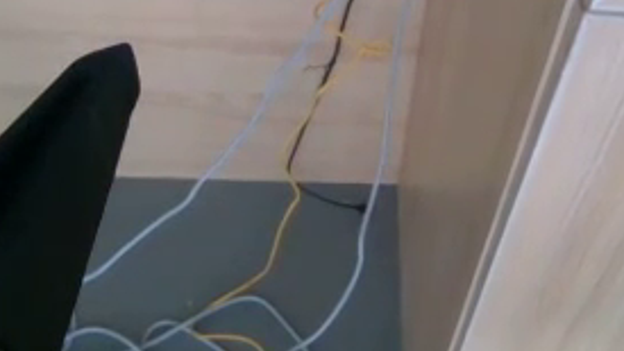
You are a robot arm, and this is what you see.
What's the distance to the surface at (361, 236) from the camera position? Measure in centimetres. 125.9
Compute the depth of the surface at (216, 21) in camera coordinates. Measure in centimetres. 106.6
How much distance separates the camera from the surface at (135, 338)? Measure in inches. 46.9
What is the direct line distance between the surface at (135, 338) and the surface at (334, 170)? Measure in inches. 15.7
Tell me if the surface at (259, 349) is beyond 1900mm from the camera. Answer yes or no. no
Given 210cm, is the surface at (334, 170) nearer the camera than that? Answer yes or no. yes
